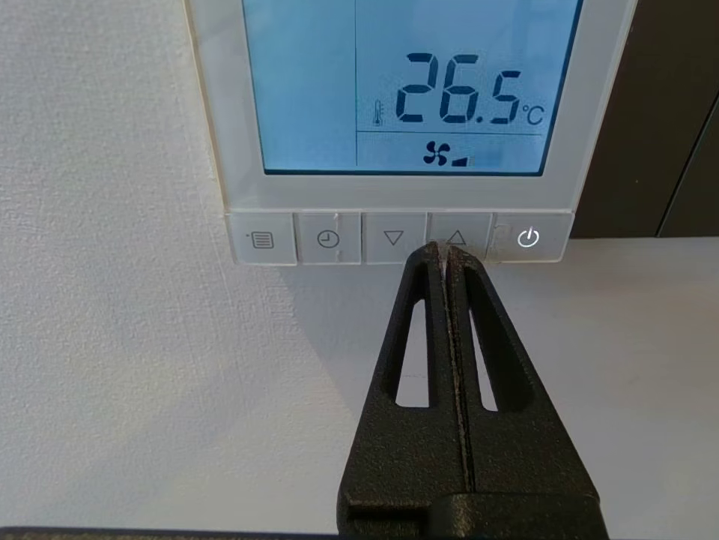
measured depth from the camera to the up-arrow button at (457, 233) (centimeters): 11.9
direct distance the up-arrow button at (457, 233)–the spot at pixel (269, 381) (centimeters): 8.9
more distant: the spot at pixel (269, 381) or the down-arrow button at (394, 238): spot at pixel (269, 381)
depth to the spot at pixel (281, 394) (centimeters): 17.4
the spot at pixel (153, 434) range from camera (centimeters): 18.3
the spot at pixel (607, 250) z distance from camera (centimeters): 14.1
